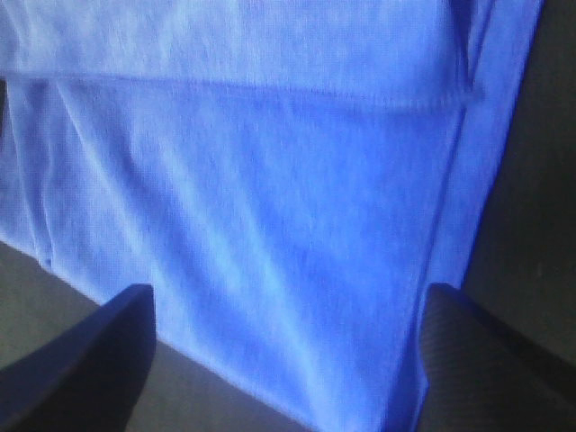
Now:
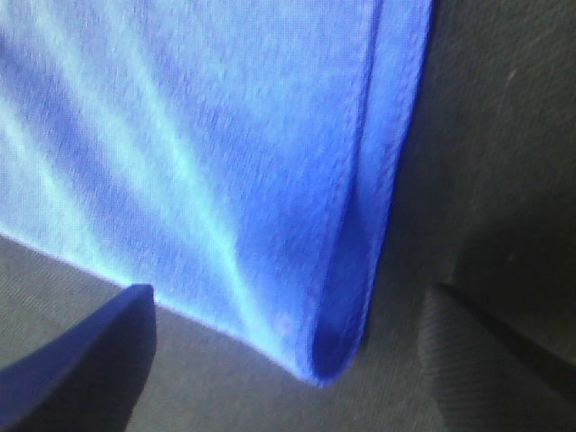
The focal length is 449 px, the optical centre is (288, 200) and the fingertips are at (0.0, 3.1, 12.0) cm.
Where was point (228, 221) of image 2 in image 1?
[307, 336]
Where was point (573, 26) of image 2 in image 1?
out of view
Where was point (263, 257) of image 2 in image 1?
[338, 369]
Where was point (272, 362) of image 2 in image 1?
out of view
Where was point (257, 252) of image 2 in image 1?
[331, 366]
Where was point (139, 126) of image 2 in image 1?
[238, 248]
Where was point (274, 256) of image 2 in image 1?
[348, 370]
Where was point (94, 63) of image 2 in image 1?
[207, 196]
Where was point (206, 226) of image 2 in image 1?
[287, 335]
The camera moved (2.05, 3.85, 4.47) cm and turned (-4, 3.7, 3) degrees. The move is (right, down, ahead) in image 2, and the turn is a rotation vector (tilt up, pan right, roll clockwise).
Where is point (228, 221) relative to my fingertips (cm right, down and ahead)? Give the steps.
In image 1: (307, 336)
Lens distortion: small
With the camera's turn undone = (307, 336) rotated by (4, -3.7, -3) degrees = (284, 302)
Disparity in y = 302 − 221 = 81 px
Pixels from centre = 302 − 200 = 102 px
Depth = (focal length × move down − pixels from centre × move ahead) ÷ disparity = (449 × 3.85 − 102 × 4.47) ÷ 81 = (1728.65 − 455.94) ÷ 81 = 1272.71 ÷ 81 = 15.7 cm
Right of the camera = (x − centre x) × depth ÷ focal length = (228 − 288) × 15.7 ÷ 449 = -2.1 cm
Down from the camera = (y − centre y) × depth ÷ focal length = (221 − 200) × 15.7 ÷ 449 = 0.7 cm
From the fingertips = (right, down, depth) − fingertips = (-2.1, 0.7, 15.7) − (0.0, 3.1, 12.0) = (-2.1, -2.4, 3.7) cm
Would the fingertips close on that exact spot? no
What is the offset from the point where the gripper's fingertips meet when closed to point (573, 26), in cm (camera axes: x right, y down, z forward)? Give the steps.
In image 1: out of view, so can't triangulate
Estimated depth ≈ 10.8 cm
Right of the camera = (x − centre x) × depth ÷ focal length = (573 − 288) × 10.8 ÷ 449 = 6.9 cm
Down from the camera = (y − centre y) × depth ÷ focal length = (26 − 200) × 10.8 ÷ 449 = -4.2 cm
From the fingertips = (right, down, depth) − fingertips = (6.9, -4.2, 10.8) − (0.0, 3.1, 12.0) = (6.9, -7.3, -1.2) cm
Would the fingertips close on that exact spot? no
